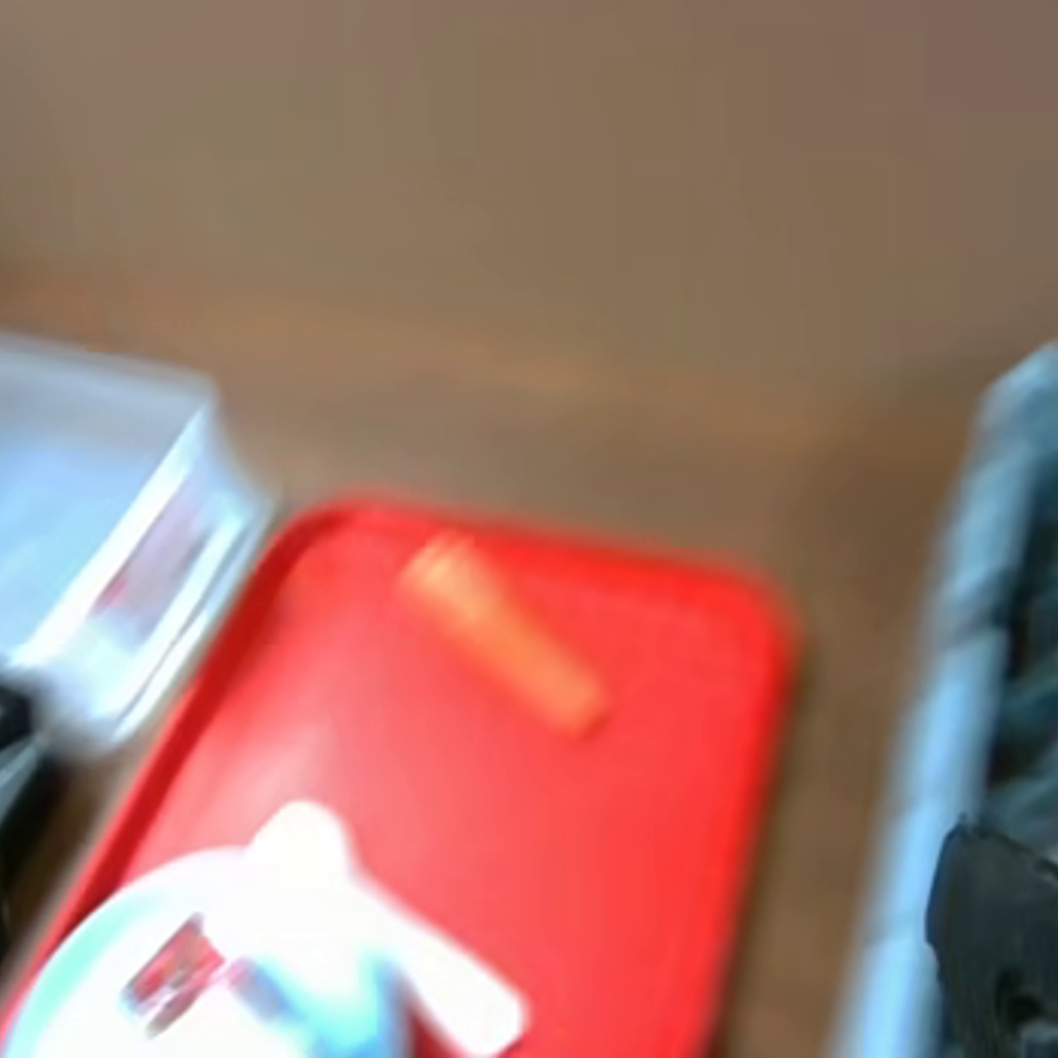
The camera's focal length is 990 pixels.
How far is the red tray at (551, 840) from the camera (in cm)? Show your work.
True span ≈ 30.3 cm
Opposite edges: (173, 712), (752, 841)
Span in the image = √((752 − 173)² + (841 − 712)²) = 593 px
Depth = focal length × true span ÷ span in the image = 990 × 30.3 ÷ 593 = 50.6 cm
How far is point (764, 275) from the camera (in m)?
0.54
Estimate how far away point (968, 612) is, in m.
0.39
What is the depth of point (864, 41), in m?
0.42
